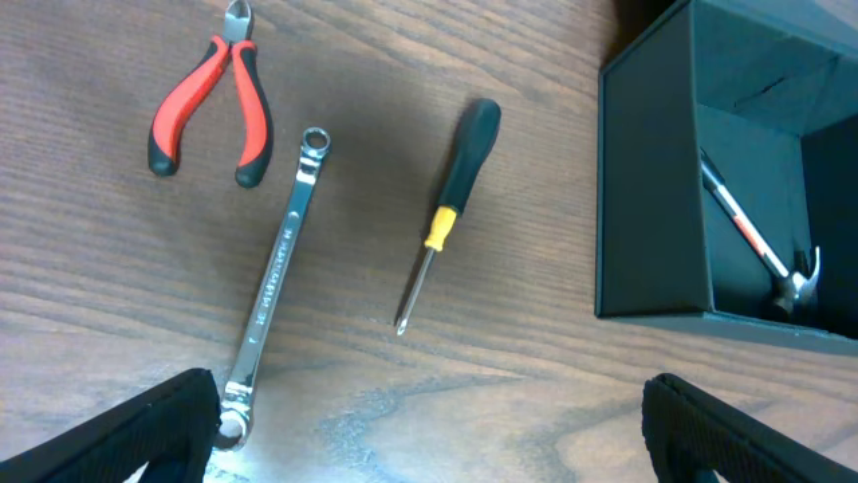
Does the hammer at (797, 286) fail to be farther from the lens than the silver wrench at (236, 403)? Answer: no
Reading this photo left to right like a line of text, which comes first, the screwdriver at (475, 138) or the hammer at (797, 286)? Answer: the screwdriver
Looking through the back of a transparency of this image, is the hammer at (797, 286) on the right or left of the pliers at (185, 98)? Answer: left
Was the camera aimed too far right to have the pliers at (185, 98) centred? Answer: yes
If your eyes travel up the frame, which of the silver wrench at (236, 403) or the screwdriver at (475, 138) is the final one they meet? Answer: the screwdriver
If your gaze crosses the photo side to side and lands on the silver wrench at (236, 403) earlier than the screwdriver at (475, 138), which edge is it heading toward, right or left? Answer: right
